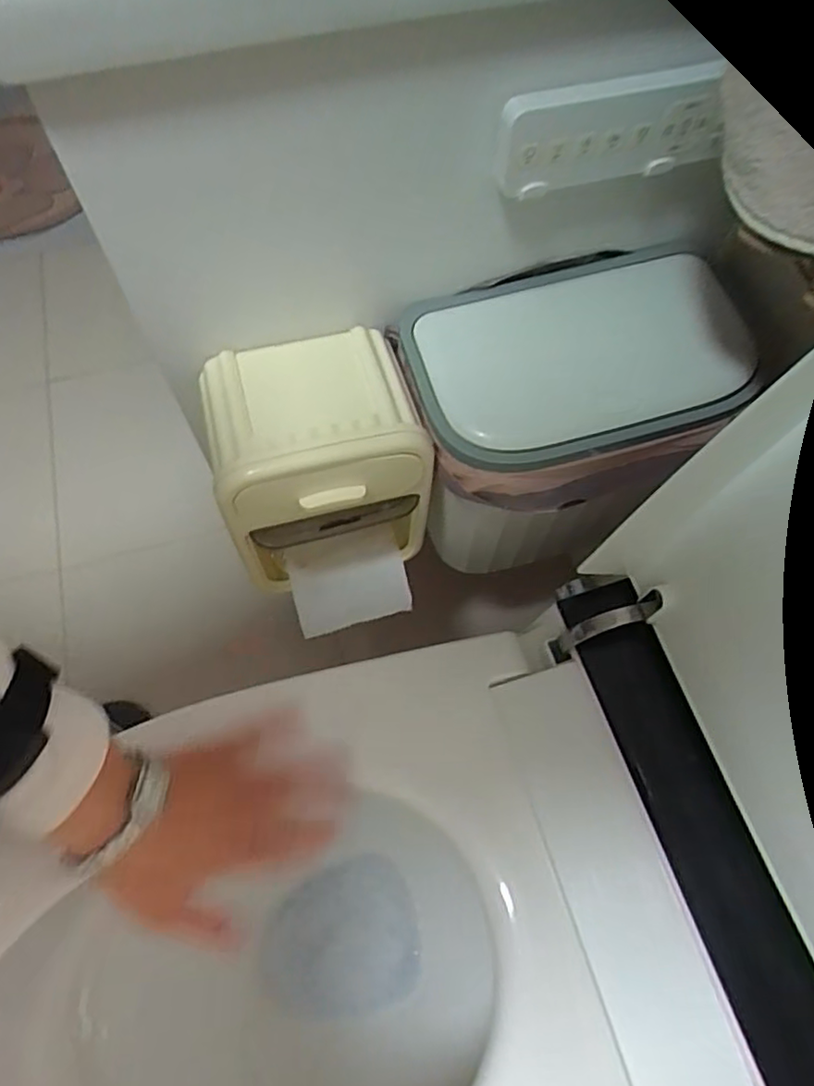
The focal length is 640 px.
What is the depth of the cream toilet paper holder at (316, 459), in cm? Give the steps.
Opposite edges: (243, 351), (287, 592)
Real size ~ 20.9 cm
Size in pixels = sqrt((287 - 243)**2 + (592 - 351)**2) = 245 px
Distance = focal length * real size / size in pixels = 640 * 20.9 / 245 = 54.6 cm
